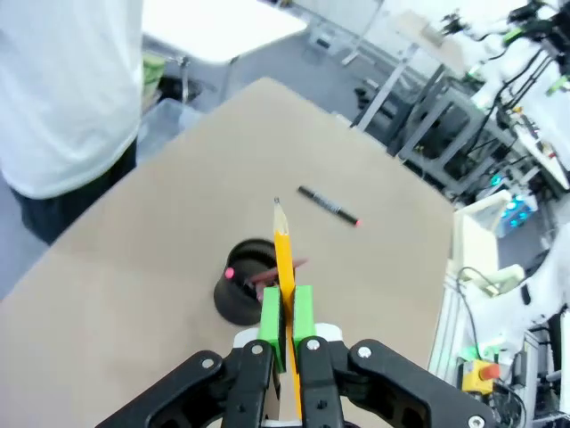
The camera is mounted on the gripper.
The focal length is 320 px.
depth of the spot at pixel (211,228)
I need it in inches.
It's about 19 in away.

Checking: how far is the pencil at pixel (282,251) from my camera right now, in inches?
Roughly 6 in from the viewpoint.

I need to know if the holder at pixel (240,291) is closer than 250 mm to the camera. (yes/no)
No.

